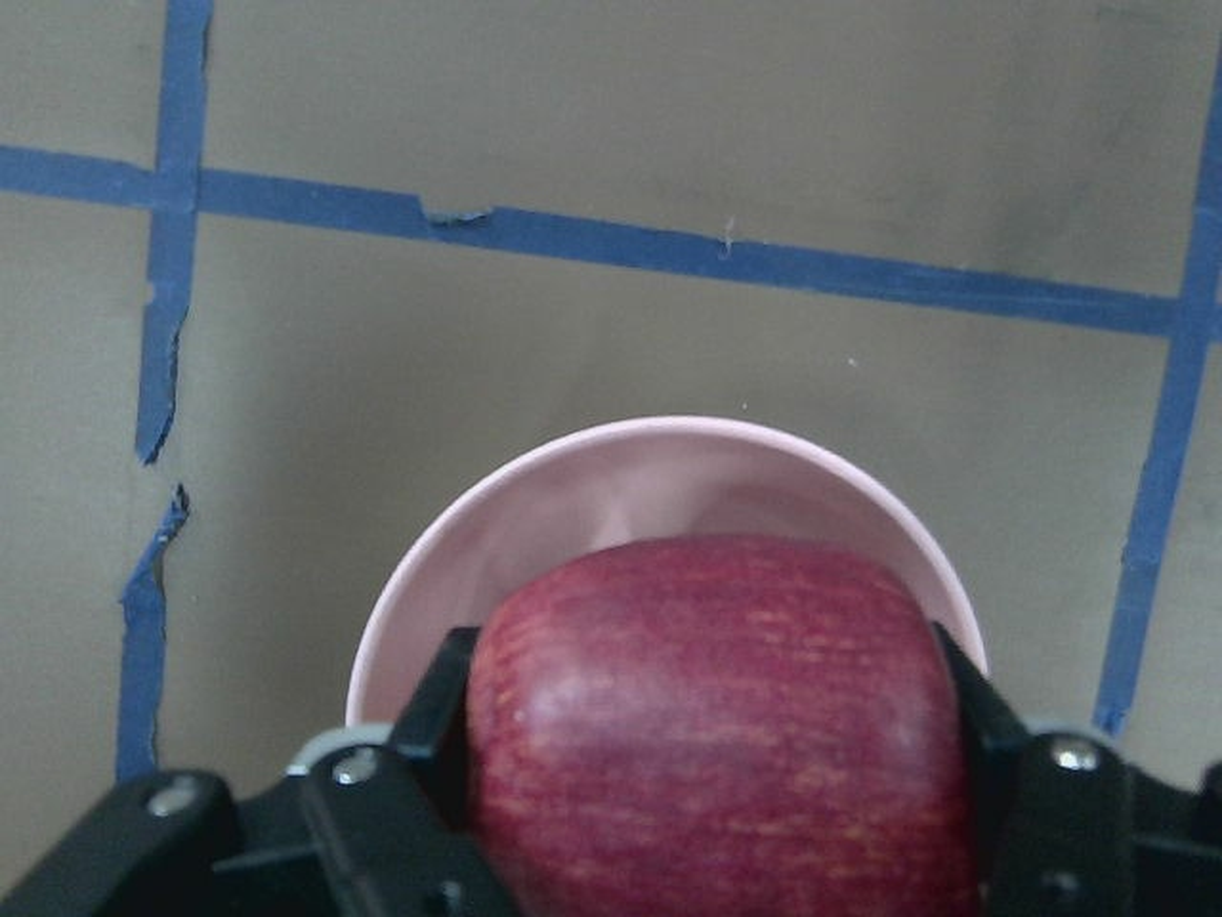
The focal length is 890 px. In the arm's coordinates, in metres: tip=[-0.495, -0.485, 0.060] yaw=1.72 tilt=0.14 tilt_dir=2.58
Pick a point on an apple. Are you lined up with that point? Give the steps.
Apple: at (715, 717)
Where the gripper would land: (690, 671)
Gap right in the image ≈ -0.003 m
Gap up in the image ≈ 0.009 m (measured in the arm's xy plane; from this camera angle, the point appears below the landing spot)
Image right, in the arm's axes = (cos(yaw), sin(yaw)) = (cos(1.72), sin(1.72)) = (-0.149, 0.989)
Image up, in the arm's axes = (-sin(yaw), cos(yaw)) = (-0.989, -0.149)
Move = gap right * image right + gap up * image up = -0.003 * (-0.149, 0.989) + 0.009 * (-0.989, -0.149) = (-0.008, -0.004) m
Goal = tip + move = (-0.495, -0.485) + (-0.008, -0.004) = (-0.503, -0.489) m
Distance to move = sqrt((-0.008)^2 + (-0.004)^2) = 0.009 m
Lined up (within 0.02 m)? 0.009 < 0.02, so yes
